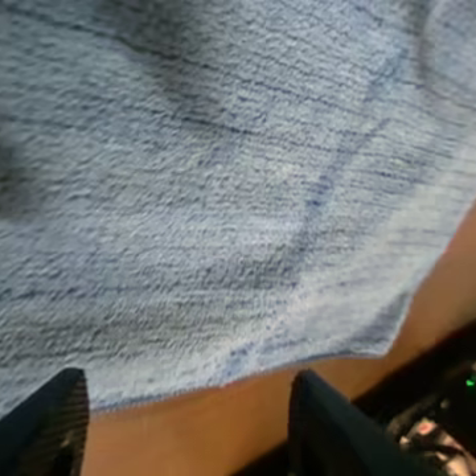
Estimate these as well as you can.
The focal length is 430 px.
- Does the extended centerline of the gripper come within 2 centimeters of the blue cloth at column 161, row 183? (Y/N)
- N.
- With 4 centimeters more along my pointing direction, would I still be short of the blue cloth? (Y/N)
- Y.
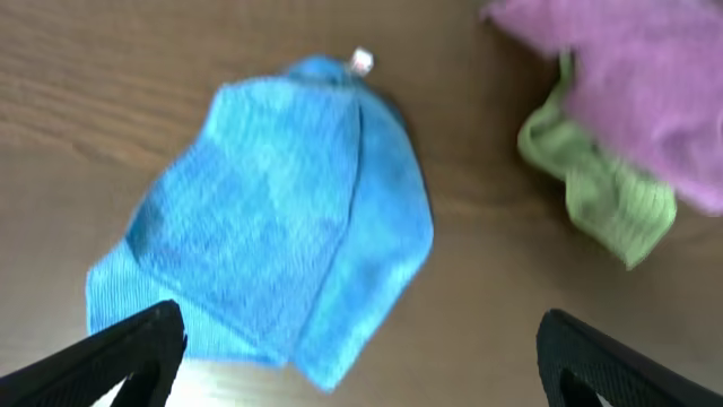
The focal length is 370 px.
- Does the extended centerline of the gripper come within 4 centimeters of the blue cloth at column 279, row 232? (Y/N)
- N.
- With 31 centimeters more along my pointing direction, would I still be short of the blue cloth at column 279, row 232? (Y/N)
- N.
